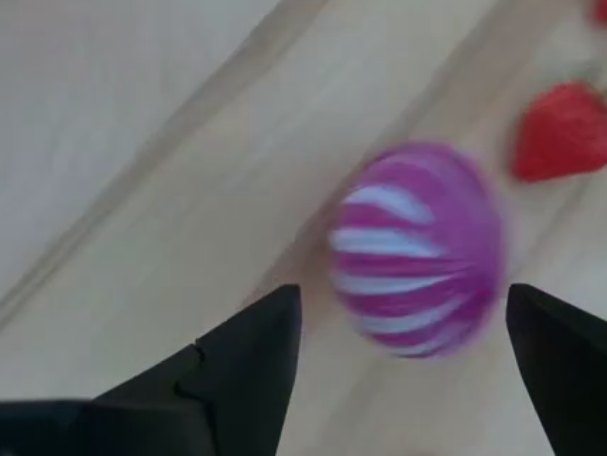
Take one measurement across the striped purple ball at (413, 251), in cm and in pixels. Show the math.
Real size ≈ 4.4 cm
Edges: (332, 270), (501, 232)
Apparent size = √((501 − 332)² + (270 − 232)²) = 173 px
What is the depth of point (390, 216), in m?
0.105
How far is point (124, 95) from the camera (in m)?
0.116
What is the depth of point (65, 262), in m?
0.115
